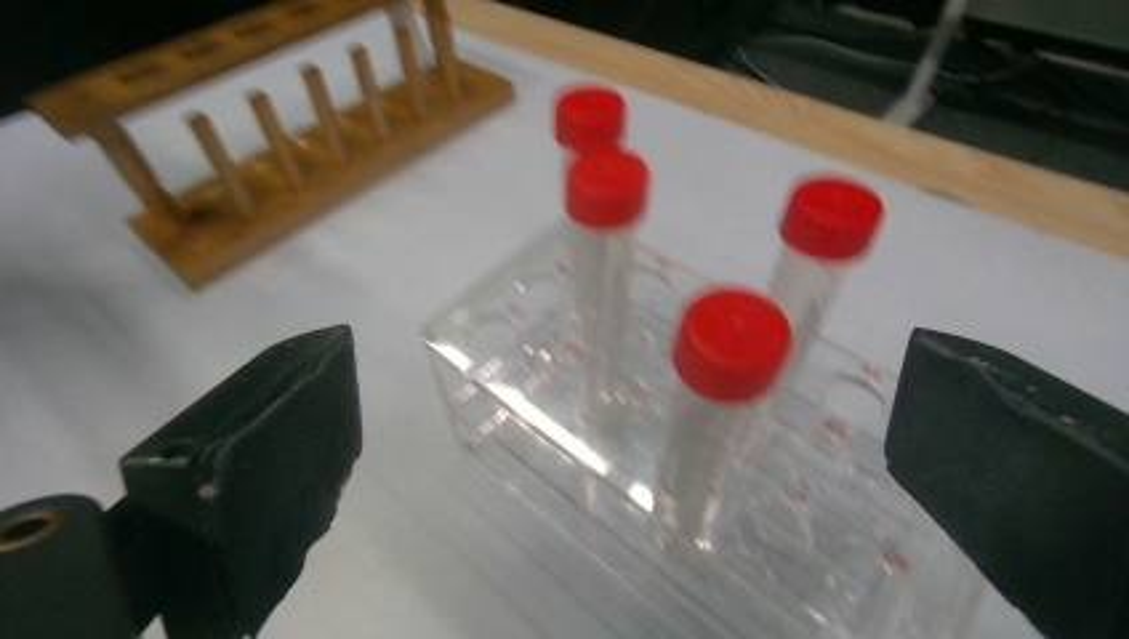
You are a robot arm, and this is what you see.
The width of the red screw cap near (736,334) is 1.9 cm.
